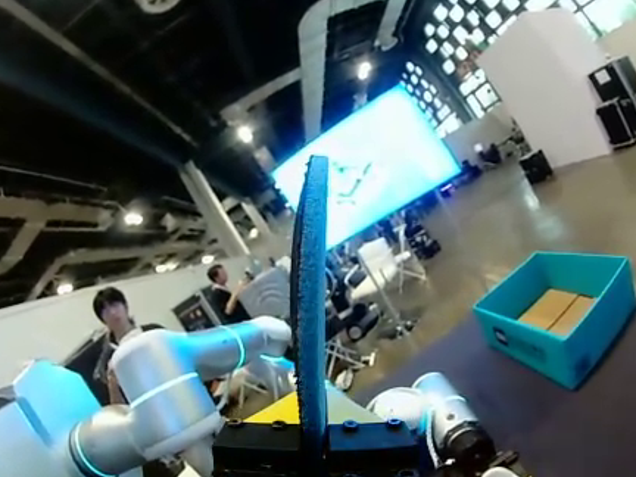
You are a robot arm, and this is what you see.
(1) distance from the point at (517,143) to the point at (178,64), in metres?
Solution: Estimated: 6.778 metres.
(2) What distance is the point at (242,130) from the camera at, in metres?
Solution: About 6.349 metres.
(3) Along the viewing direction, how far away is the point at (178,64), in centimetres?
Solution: Estimated at 413.3 centimetres.
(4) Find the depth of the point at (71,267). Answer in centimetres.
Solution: Roughly 438.4 centimetres.
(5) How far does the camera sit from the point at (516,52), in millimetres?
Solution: Somewhere near 3808 millimetres.
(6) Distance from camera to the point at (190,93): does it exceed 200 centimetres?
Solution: Yes.
